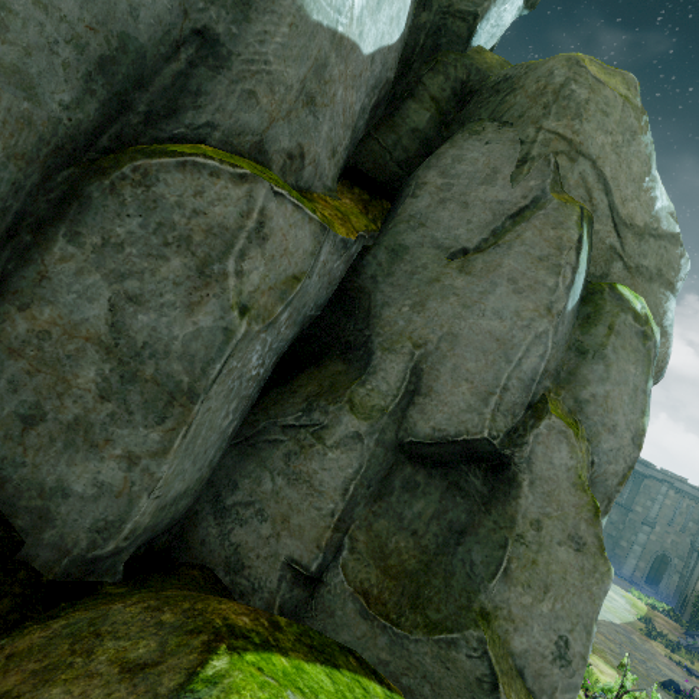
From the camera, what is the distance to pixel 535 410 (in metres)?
4.75

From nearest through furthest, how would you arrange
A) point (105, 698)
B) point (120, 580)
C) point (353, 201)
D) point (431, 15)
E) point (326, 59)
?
point (105, 698)
point (120, 580)
point (326, 59)
point (353, 201)
point (431, 15)

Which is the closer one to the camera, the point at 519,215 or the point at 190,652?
the point at 190,652

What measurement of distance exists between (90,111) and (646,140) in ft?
21.3

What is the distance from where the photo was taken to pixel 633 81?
19.7 feet

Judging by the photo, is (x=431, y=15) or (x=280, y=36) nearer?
(x=280, y=36)

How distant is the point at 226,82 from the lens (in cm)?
391

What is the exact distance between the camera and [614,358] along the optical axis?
200 inches

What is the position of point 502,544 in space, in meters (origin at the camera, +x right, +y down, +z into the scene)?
(1.40, 1.78, 4.38)

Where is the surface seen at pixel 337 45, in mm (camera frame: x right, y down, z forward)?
(-124, -3231, 4713)

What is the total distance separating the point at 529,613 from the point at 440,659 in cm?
87

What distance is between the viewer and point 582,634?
4221mm

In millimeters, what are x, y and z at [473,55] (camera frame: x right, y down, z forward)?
(2057, -4896, 7428)

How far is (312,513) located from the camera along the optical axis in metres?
4.60

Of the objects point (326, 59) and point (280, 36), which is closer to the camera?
point (280, 36)

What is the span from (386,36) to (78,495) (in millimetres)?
6387

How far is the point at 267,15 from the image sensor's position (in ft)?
12.6

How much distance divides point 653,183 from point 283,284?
5.30m

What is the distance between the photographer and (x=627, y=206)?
586 centimetres

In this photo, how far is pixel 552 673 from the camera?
4129 millimetres

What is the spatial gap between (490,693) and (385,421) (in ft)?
7.67

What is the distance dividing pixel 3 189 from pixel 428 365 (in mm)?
3898

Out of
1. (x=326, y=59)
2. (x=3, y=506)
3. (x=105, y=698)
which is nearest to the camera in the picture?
(x=105, y=698)
